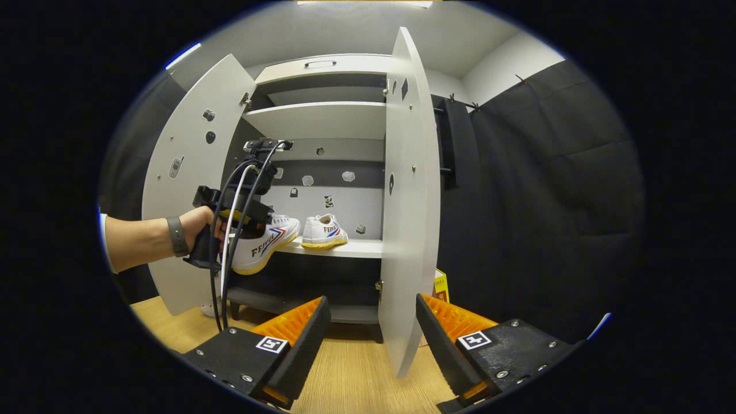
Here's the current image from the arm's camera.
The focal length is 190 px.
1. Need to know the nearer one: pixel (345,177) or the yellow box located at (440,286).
Weighing pixel (345,177) against the yellow box located at (440,286) for camera distance, the nearer is the yellow box located at (440,286).
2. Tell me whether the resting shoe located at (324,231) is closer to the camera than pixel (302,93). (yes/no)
Yes
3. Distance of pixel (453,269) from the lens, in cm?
Seen from the camera, pixel (453,269) lies at a depth of 83.3cm.
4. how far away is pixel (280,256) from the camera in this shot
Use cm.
Looking through the camera, pixel (280,256) is about 62.8cm away.
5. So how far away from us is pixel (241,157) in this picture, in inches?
The estimated depth of pixel (241,157) from the camera is 19.7in.
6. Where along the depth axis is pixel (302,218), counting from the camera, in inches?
Pixel (302,218) has a depth from the camera of 26.5in.
